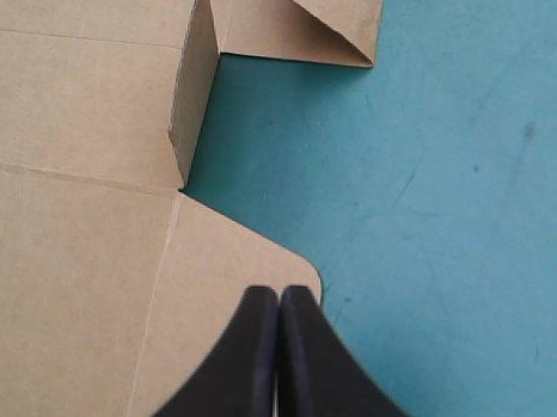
What is the distance between the camera and point (428,31)?
Answer:
Somewhere near 37.3 centimeters.
What is the distance between the camera and point (26,106)?
Answer:
Somewhere near 40.9 centimeters.
What is the distance between the camera and point (212,200)?
Answer:
Somewhere near 37.1 centimeters.
What is the distance between the camera and point (115,166)?
Answer:
Somewhere near 38.7 centimeters.
What is the distance between the camera and point (359,265)?
Answer:
Somewhere near 34.7 centimeters.
